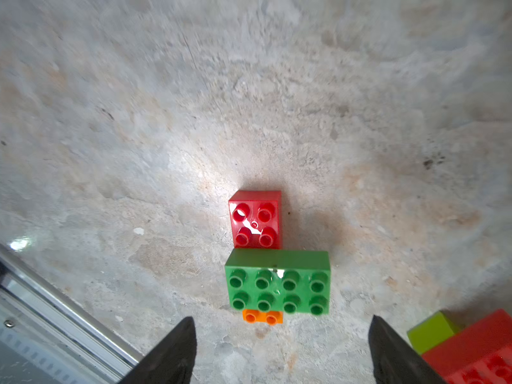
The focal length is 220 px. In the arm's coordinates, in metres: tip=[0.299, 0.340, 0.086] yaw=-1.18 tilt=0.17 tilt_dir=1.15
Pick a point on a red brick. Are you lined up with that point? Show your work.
Red brick: at (255, 218)
Where the gripper would land: (287, 275)
Error right in the picture ≈ -0.024 m
Error up in the picture ≈ 0.024 m
Picture right, in the arm's axes = (cos(yaw), sin(yaw)) = (cos(-1.18), sin(-1.18)) = (0.381, -0.925)
Picture up, in the arm's axes = (-sin(yaw), cos(yaw)) = (0.925, 0.381)
Move = error right · picture right + error up · picture up = -0.024 · (0.381, -0.925) + 0.024 · (0.925, 0.381) = (0.013, 0.031) m
Target = tip + move = (0.299, 0.340) + (0.013, 0.031) = (0.312, 0.371) m
Length of the move = √(0.013² + 0.031²) = 0.034 m
Lined up (within 0.02 m)? 0.034 ≥ 0.02, so no
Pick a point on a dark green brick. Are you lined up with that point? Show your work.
Dark green brick: at (276, 283)
Where the gripper would land: (287, 275)
Error right in the picture ≈ -0.007 m
Error up in the picture ≈ -0.006 m
Picture right, in the arm's axes = (cos(yaw), sin(yaw)) = (cos(-1.18), sin(-1.18)) = (0.381, -0.925)
Picture up, in the arm's axes = (-sin(yaw), cos(yaw)) = (0.925, 0.381)
Move = error right · picture right + error up · picture up = -0.007 · (0.381, -0.925) + (-0.006) · (0.925, 0.381) = (-0.008, 0.004) m
Target = tip + move = (0.299, 0.340) + (-0.008, 0.004) = (0.291, 0.344) m
Length of the move = √((-0.008)² + 0.004²) = 0.009 m
Lined up (within 0.02 m)? 0.009 < 0.02, so yes
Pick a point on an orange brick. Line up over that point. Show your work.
Orange brick: at (262, 317)
Where the gripper would land: (287, 275)
Error right in the picture ≈ -0.017 m
Error up in the picture ≈ -0.039 m
Picture right, in the arm's axes = (cos(yaw), sin(yaw)) = (cos(-1.18), sin(-1.18)) = (0.381, -0.925)
Picture up, in the arm's axes = (-sin(yaw), cos(yaw)) = (0.925, 0.381)
Move = error right · picture right + error up · picture up = -0.017 · (0.381, -0.925) + (-0.039) · (0.925, 0.381) = (-0.043, 0.001) m
Target = tip + move = (0.299, 0.340) + (-0.043, 0.001) = (0.256, 0.341) m
Length of the move = √((-0.043)² + 0.001²) = 0.043 m
Lined up before the move (within 0.02 m)? 0.043 ≥ 0.02, so no
